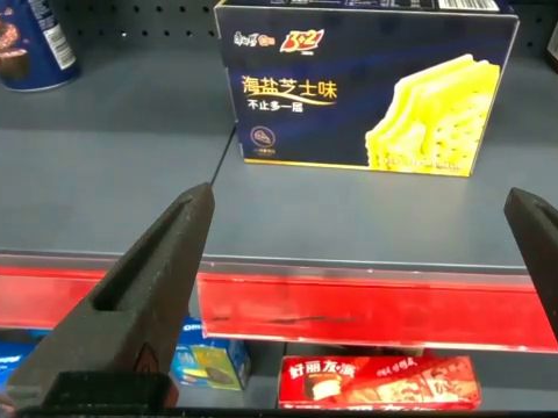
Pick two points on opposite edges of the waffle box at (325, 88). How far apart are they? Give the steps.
Actual span ≈ 16.5 cm
Edges: (230, 88), (496, 88)
Apparent span = 496 - 230 = 266 px
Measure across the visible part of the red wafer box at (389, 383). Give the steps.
Actual span ≈ 24.9 cm
Edges: (280, 383), (478, 383)
Apparent span = 478 - 280 = 198 px
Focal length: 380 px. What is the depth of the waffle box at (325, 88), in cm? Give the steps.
Distance from the camera = focal length × actual span / apparent span = 380 × 16.5 / 266 = 23.6 cm
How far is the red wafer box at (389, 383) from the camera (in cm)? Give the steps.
Distance from the camera = focal length × actual span / apparent span = 380 × 24.9 / 198 = 47.8 cm
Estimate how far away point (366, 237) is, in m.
0.235
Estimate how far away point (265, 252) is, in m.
0.225
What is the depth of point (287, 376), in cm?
48.3
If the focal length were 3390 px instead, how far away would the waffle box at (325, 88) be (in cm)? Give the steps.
Distance from the camera = focal length × actual span / apparent span = 3390 × 16.5 / 266 = 210.3 cm
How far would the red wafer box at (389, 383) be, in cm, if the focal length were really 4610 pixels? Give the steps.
Distance from the camera = focal length × actual span / apparent span = 4610 × 24.9 / 198 = 579.7 cm
